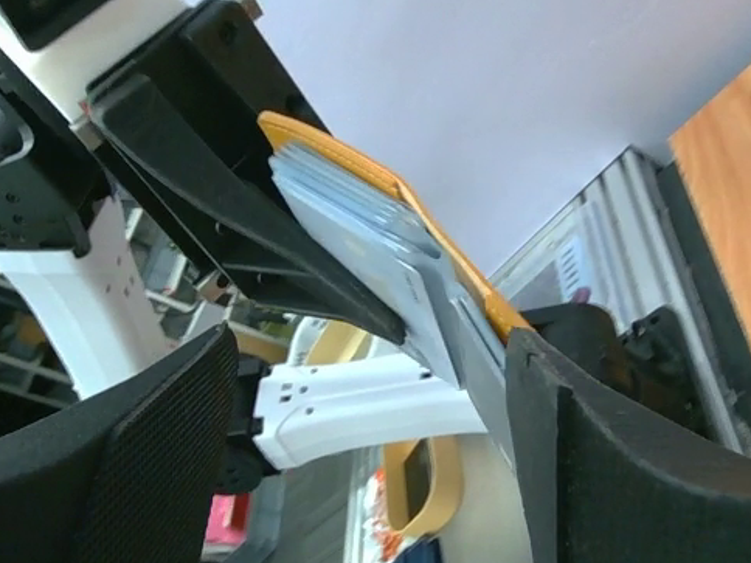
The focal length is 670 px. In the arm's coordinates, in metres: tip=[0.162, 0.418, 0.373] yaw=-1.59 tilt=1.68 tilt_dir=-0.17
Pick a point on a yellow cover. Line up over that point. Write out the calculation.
Yellow cover: pixel (283, 129)
Spot straight below the gripper: right of the picture
Gap right in the picture ≈ -0.009 m
Gap up in the picture ≈ 0.080 m
Picture right, in the arm's axes = (cos(yaw), sin(yaw)) = (cos(-1.59), sin(-1.59)) = (-0.019, -1.000)
Picture up, in the arm's axes = (-sin(yaw), cos(yaw)) = (1.000, -0.019)
Move = gap right × picture right + gap up × picture up = -0.009 × (-0.019, -1.000) + 0.080 × (1.000, -0.019) = (0.080, 0.007) m
Target = tip + move = (0.162, 0.418) + (0.080, 0.007) = (0.242, 0.425) m
Distance to move = √(0.080² + 0.007²) = 0.080 m
Already lined up (within 0.02 m)? 0.080 ≥ 0.02, so no
